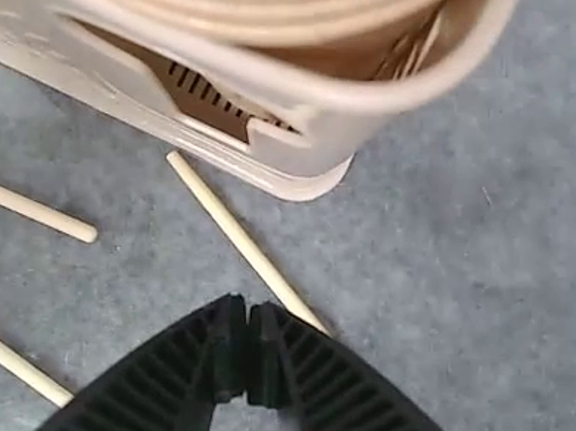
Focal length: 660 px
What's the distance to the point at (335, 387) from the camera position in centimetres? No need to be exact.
11
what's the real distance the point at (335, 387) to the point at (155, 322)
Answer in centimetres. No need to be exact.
14
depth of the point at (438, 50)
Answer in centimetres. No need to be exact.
8
